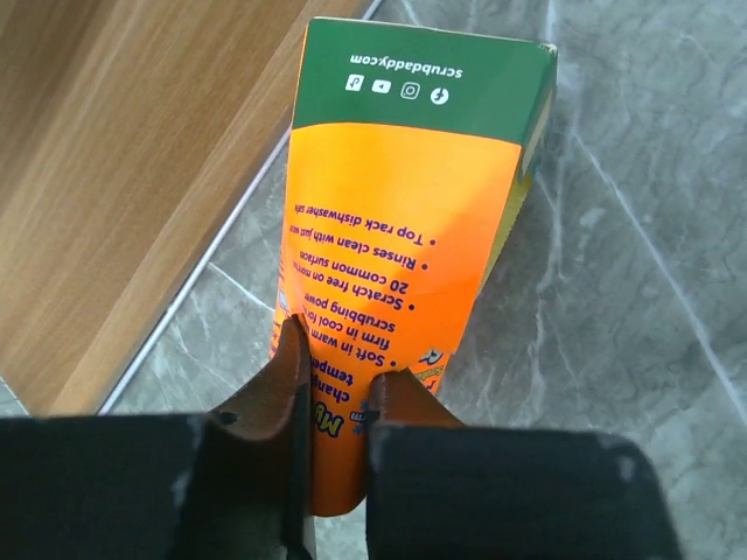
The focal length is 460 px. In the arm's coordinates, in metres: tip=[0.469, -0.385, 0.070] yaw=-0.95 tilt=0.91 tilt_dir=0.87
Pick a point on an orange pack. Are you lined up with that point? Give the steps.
Orange pack: pixel (418, 123)
Going straight down, the gripper lands at: (353, 337)
Offset right in the image ≈ 0.030 m
Offset up in the image ≈ 0.054 m
Image right, in the arm's axes = (cos(yaw), sin(yaw)) = (cos(-0.95), sin(-0.95)) = (0.582, -0.813)
Image up, in the arm's axes = (-sin(yaw), cos(yaw)) = (0.813, 0.582)
Move = offset right × image right + offset up × image up = 0.030 × (0.582, -0.813) + 0.054 × (0.813, 0.582) = (0.061, 0.007) m
Goal = tip + move = (0.469, -0.385) + (0.061, 0.007) = (0.530, -0.378) m
Distance to move = √(0.061² + 0.007²) = 0.061 m
Lined up (within 0.02 m)? 0.061 ≥ 0.02, so no
